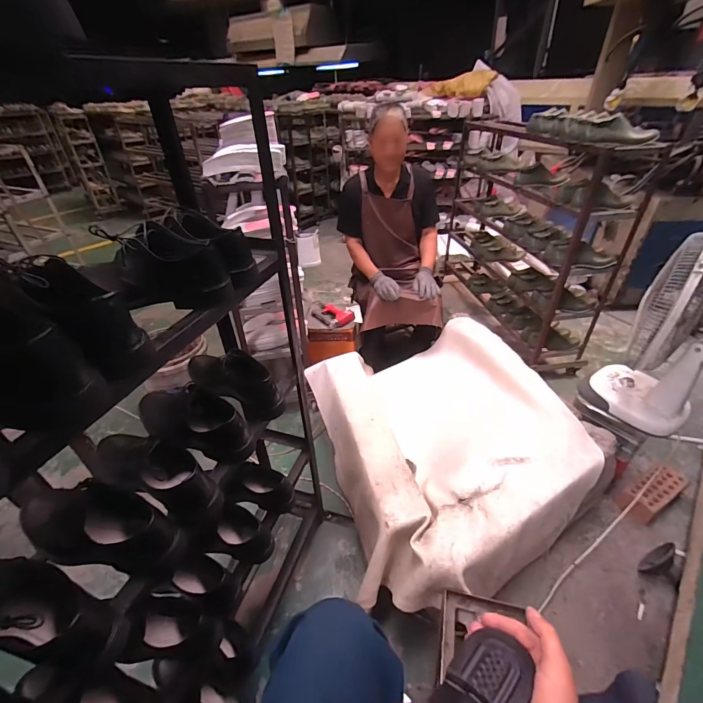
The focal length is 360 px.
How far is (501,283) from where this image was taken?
7.031 ft

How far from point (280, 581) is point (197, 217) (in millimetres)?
1011

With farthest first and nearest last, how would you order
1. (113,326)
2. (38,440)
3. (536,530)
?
(536,530) → (113,326) → (38,440)

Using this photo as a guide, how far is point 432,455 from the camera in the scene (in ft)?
3.69

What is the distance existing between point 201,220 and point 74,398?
1.178 ft

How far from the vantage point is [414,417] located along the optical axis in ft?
3.98

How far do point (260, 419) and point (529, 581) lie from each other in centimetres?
100.6

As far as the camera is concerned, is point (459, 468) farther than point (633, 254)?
No

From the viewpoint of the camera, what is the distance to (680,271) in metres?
0.90

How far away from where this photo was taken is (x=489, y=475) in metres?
1.04

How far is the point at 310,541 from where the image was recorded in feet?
4.11

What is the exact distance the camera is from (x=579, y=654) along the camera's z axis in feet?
3.26

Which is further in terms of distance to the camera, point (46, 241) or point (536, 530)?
point (46, 241)

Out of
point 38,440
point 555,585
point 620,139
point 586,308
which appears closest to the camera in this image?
point 38,440

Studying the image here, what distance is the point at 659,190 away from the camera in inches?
76.87

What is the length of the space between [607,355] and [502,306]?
0.63 meters

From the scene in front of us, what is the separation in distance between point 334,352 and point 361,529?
81.7cm

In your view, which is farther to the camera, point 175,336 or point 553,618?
point 553,618

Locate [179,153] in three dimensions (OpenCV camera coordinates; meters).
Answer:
(-0.320, -0.368, 0.666)

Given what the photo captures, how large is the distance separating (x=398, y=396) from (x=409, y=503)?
15.91 inches

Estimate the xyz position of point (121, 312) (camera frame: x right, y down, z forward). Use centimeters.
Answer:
(-26.3, -4.5, 41.1)

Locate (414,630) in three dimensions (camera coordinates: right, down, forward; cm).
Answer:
(17.9, 79.5, 102.3)

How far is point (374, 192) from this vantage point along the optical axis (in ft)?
5.44
